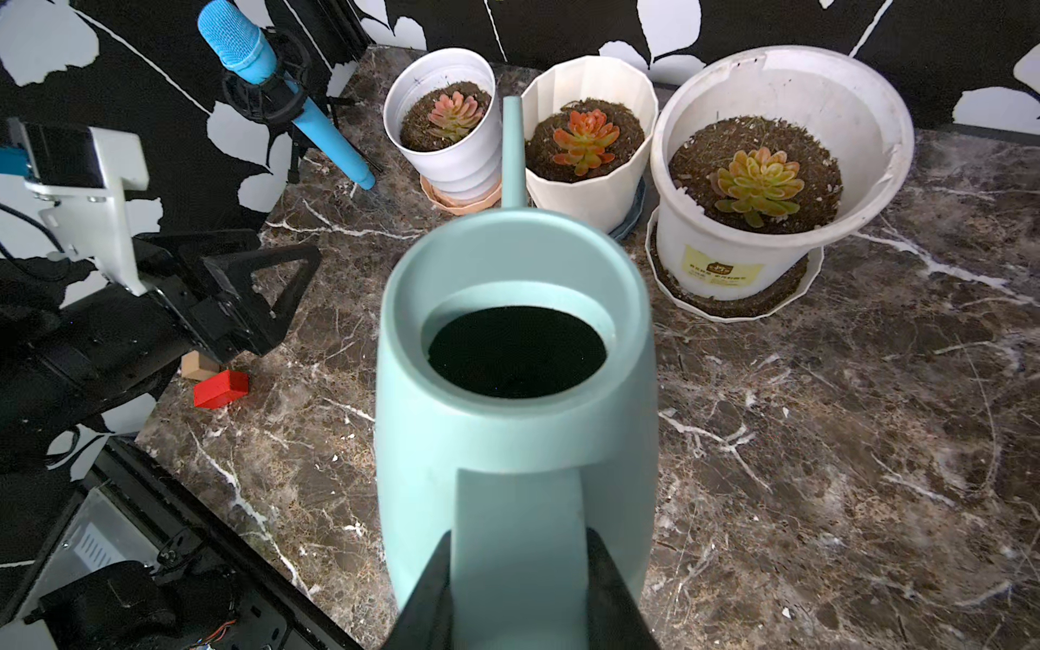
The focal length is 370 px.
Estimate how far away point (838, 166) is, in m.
0.307
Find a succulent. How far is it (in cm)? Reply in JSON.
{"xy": [760, 181], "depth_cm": 29.3}
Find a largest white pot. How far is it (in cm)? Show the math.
Pixel: (810, 86)
Opposite edges: (709, 66), (821, 245)
Size in pixels = sqrt((821 - 709)^2 + (245 - 66)^2) = 211 px
Physical size ≈ 16.7 cm
Distance = focal length * physical size / size in pixels = 370 * 16.7 / 211 = 29.3 cm
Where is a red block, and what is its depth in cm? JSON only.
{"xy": [222, 389], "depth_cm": 47.5}
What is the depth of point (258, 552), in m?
0.433
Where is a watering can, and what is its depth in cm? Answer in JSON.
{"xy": [463, 493], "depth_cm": 7.7}
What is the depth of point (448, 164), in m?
0.401
